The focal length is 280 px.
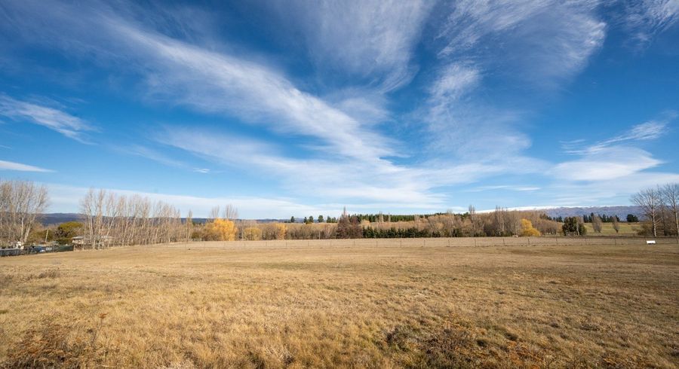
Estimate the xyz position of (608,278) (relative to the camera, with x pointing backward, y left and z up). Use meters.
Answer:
(-19.16, -18.21, -6.36)

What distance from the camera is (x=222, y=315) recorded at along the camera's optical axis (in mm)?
11078

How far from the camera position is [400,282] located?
1853cm

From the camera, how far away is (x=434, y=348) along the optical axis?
303 inches

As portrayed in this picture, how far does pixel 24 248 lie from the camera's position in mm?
58031

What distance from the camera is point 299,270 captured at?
82.2 feet

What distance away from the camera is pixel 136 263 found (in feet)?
105

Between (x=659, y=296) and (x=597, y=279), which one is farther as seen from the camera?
(x=597, y=279)

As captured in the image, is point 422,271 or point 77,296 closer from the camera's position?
point 77,296

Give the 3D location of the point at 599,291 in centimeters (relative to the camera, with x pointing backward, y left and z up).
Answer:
(-1512, -1390, -575)

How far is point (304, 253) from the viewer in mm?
48219

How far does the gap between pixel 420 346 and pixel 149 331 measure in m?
8.53

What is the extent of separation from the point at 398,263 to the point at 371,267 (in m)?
4.19

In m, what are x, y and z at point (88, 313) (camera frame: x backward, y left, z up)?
(-10.97, 9.73, -5.02)

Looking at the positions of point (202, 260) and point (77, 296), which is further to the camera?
point (202, 260)

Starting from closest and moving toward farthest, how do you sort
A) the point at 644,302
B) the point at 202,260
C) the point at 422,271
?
the point at 644,302 → the point at 422,271 → the point at 202,260

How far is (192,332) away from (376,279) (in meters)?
13.3

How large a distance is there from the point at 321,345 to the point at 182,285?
12.8m

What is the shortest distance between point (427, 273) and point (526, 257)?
71.5 ft

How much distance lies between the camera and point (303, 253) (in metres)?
48.3

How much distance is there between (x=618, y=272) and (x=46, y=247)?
103 meters

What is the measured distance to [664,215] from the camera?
3049 inches

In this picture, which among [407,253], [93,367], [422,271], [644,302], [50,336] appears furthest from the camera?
[407,253]
